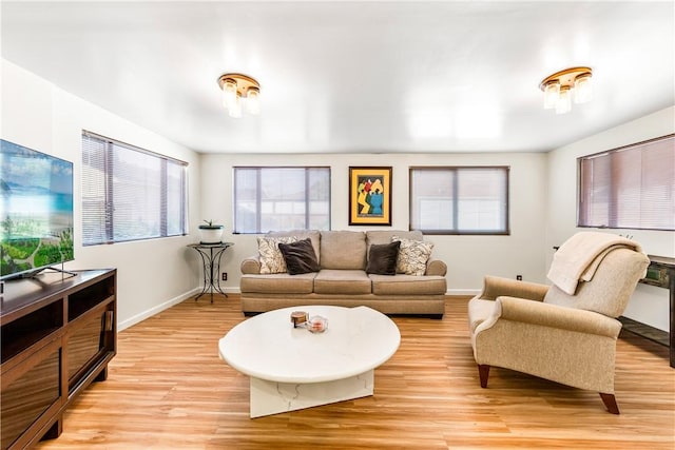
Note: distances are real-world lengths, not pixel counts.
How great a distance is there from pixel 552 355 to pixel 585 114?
2286 millimetres

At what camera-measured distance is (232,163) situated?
4418mm

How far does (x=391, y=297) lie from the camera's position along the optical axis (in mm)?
3324

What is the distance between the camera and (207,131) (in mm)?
3291

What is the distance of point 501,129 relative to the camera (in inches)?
125

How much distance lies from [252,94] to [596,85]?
250cm

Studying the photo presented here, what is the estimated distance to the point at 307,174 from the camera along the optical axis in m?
4.42

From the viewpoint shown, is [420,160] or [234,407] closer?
[234,407]

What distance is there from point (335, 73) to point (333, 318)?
68.4 inches

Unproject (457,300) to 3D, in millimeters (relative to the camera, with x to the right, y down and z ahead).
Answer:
(1658, 1052, 4066)

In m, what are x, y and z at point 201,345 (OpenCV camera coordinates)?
(-1.21, 1.08, 2.63)

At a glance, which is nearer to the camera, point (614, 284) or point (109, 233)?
point (614, 284)

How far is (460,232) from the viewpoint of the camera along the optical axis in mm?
4336

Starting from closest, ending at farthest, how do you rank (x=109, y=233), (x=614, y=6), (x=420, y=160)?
(x=614, y=6) → (x=109, y=233) → (x=420, y=160)

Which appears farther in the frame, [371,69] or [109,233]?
[109,233]

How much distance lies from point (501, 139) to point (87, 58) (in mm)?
3959

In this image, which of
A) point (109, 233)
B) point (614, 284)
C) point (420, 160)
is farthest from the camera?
point (420, 160)

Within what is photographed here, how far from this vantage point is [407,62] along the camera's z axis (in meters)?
1.83

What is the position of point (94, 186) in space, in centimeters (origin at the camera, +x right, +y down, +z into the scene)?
(-221, -35, 267)

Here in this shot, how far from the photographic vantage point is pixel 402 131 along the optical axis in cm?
325

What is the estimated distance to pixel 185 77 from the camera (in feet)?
6.65

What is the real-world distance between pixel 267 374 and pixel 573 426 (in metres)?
1.71

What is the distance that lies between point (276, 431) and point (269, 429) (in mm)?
47
